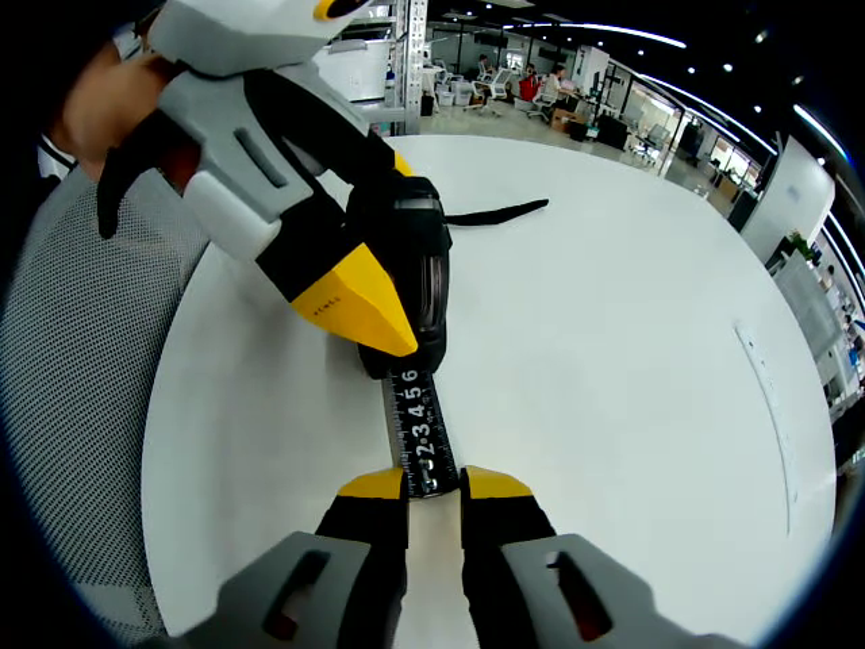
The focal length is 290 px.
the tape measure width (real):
2.5 centimeters.
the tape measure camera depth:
12.7 centimeters.
